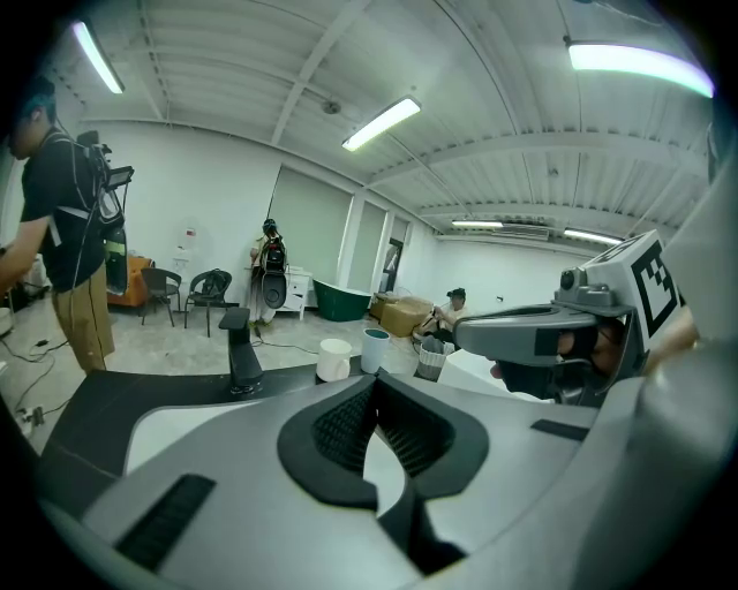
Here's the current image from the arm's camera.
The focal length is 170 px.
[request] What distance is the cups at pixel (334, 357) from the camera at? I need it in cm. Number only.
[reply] 40.1
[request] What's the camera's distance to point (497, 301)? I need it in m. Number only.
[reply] 3.949
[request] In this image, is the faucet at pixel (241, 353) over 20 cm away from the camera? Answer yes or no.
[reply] yes
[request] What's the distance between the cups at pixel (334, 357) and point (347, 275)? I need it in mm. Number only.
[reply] 3341
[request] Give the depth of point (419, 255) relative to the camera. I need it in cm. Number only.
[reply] 502.3
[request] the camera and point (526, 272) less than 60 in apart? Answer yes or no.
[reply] no
